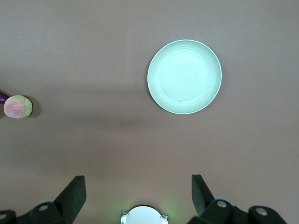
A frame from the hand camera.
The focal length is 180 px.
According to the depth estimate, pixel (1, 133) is 67.0cm from the camera.
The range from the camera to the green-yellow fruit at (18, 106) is 57.3cm.
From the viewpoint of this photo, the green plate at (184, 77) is 57.0cm away.
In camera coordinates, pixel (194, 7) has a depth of 51.9cm.
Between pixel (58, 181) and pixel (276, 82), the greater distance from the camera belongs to pixel (58, 181).
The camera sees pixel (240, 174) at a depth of 65.0cm.
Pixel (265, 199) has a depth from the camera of 66.9cm.
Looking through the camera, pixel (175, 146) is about 63.7cm away.
